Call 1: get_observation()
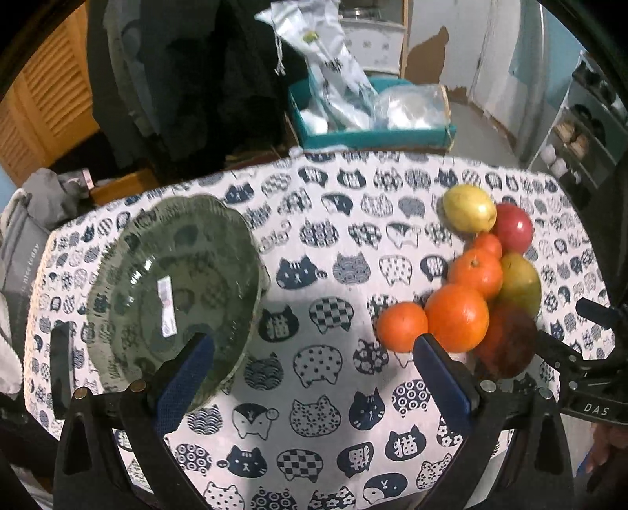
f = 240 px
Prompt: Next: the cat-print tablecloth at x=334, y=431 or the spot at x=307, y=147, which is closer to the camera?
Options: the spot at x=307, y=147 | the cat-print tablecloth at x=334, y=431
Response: the cat-print tablecloth at x=334, y=431

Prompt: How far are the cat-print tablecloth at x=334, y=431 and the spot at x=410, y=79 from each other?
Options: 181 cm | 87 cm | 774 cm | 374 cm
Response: 181 cm

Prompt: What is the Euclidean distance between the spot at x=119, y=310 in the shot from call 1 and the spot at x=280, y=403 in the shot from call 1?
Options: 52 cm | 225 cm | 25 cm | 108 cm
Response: 25 cm

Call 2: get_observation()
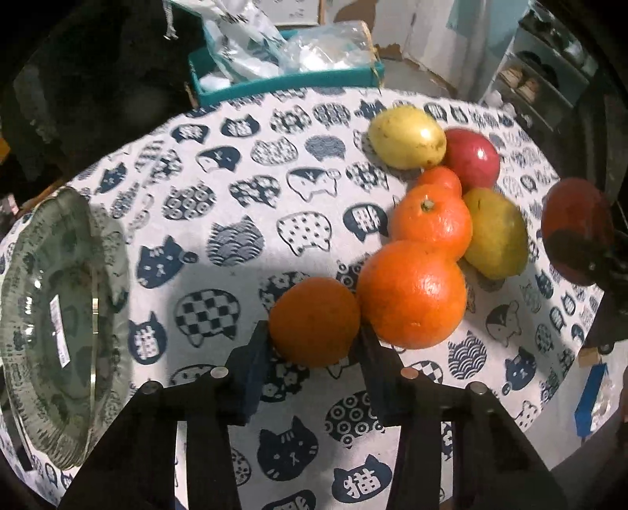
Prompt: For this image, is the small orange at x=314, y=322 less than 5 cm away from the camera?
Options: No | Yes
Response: No

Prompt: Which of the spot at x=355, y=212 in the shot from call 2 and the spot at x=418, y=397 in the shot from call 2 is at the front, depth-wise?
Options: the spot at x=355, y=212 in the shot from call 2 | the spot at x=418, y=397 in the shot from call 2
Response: the spot at x=418, y=397 in the shot from call 2

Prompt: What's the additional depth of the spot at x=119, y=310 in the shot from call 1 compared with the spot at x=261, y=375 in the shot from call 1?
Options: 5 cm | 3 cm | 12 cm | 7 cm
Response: 5 cm

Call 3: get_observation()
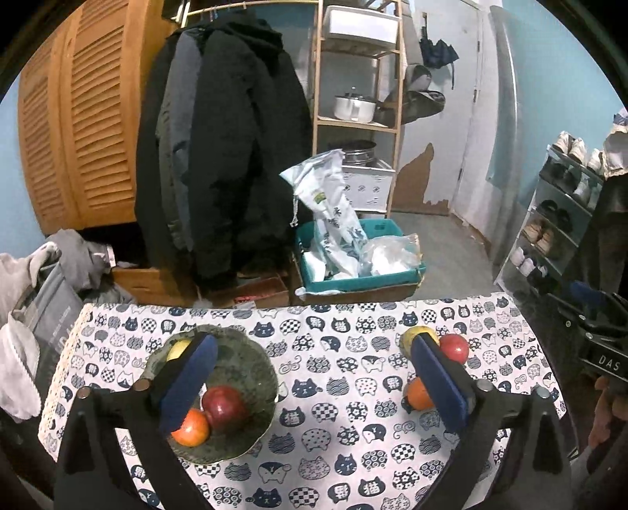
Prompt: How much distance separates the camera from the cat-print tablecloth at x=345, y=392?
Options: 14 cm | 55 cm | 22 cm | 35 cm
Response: 35 cm

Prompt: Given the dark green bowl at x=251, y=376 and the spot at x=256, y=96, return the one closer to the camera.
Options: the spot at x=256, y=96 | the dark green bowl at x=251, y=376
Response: the dark green bowl at x=251, y=376

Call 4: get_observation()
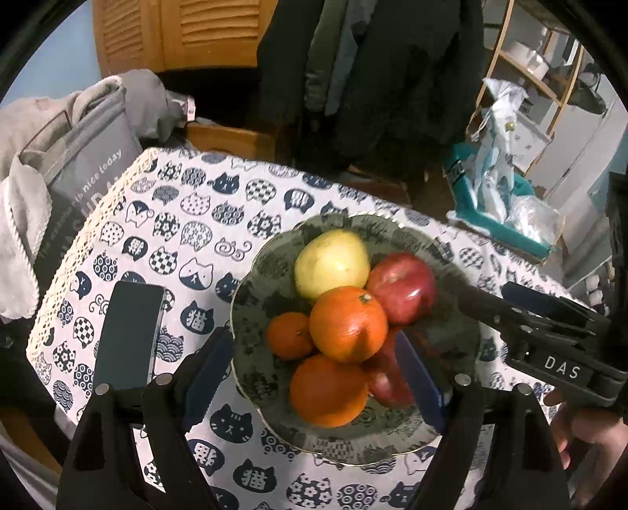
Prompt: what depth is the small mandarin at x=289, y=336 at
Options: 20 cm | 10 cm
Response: 20 cm

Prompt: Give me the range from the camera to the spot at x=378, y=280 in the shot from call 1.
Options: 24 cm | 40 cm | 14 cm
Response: 24 cm

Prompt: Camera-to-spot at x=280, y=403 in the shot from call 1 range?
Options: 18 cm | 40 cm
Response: 18 cm

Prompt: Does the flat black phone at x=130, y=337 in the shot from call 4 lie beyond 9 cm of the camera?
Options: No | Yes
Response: Yes

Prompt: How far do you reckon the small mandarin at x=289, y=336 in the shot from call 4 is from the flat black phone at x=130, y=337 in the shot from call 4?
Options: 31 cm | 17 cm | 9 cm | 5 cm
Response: 17 cm

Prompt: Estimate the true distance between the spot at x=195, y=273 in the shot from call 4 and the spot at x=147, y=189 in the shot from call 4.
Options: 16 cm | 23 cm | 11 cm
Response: 16 cm

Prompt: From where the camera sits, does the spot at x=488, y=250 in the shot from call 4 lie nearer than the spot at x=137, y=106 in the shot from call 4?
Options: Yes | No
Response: Yes

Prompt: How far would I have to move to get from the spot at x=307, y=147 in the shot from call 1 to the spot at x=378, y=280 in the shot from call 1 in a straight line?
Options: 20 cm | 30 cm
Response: 30 cm

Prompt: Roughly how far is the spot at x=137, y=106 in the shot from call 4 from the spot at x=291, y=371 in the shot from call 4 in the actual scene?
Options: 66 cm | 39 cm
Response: 66 cm

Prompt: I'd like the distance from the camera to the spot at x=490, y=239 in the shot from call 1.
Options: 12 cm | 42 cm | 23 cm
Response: 23 cm

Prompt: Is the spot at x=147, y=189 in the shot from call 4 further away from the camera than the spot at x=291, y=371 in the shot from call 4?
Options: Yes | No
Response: Yes

